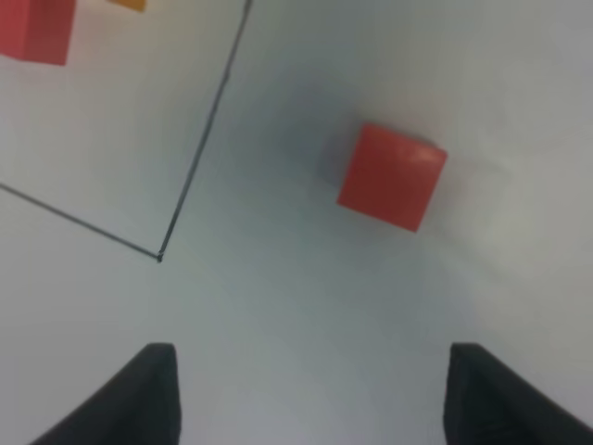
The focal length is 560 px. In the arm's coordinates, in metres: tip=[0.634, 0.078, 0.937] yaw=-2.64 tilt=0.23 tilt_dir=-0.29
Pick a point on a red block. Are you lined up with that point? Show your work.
Red block: pixel (394, 171)
Spot straight below the gripper: (358, 214)
Error right in the picture ≈ 0.016 m
Error up in the picture ≈ 0.022 m
Picture right, in the arm's axes = (cos(yaw), sin(yaw)) = (cos(-2.64), sin(-2.64)) = (-0.877, -0.481)
Picture up, in the arm's axes = (-sin(yaw), cos(yaw)) = (0.481, -0.877)
Move = error right × picture right + error up × picture up = 0.016 × (-0.877, -0.481) + 0.022 × (0.481, -0.877) = (-0.003, -0.027) m
New position = tip + move = (0.634, 0.078) + (-0.003, -0.027) = (0.631, 0.051) m
Length of the move = √((-0.003)² + (-0.027)²) = 0.027 m
Lined up (within 0.02 m)? 0.027 ≥ 0.02, so no
